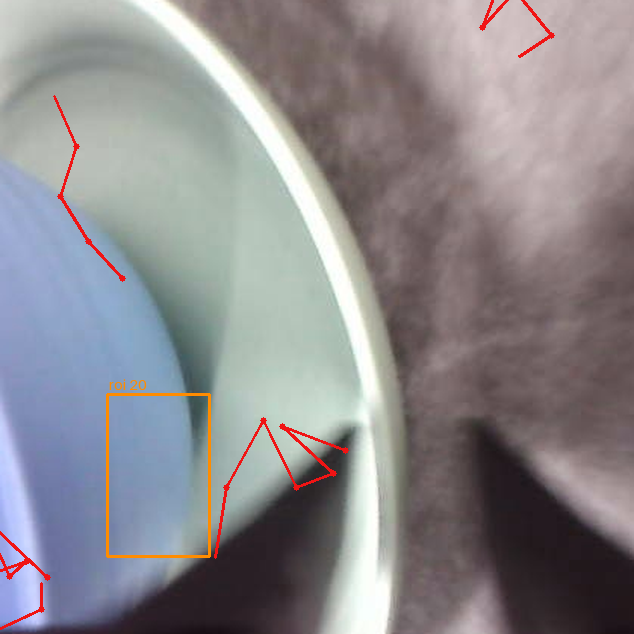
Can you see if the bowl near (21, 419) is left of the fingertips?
yes
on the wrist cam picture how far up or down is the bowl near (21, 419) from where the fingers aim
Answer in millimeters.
The gripper's vertical error to the bowl near (21, 419), expressed in its own frame, is 17 mm up.
